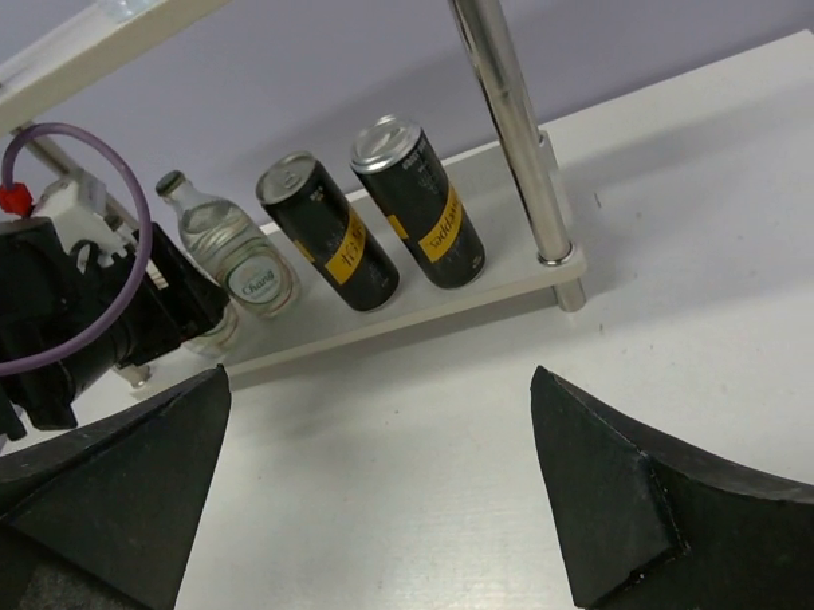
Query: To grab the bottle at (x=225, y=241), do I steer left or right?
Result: I'd say left.
